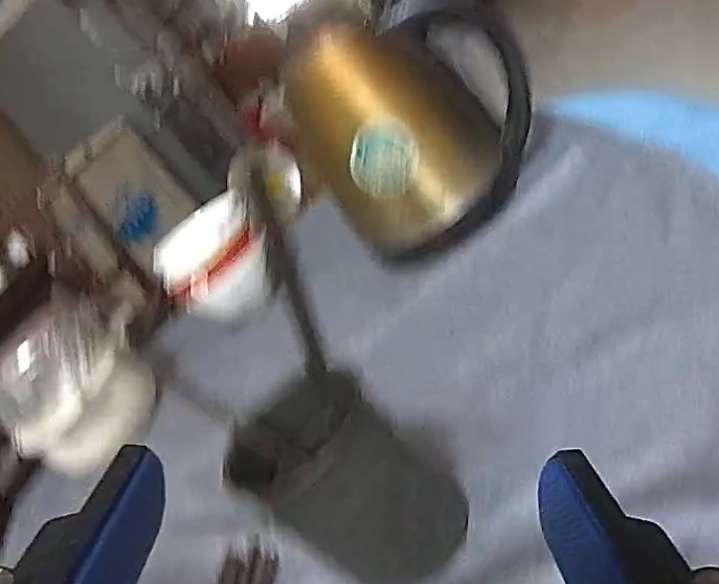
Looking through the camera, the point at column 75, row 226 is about 172.5 cm away.
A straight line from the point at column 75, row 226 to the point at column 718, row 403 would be 177.9 cm long.
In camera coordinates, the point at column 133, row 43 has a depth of 321.3 cm.
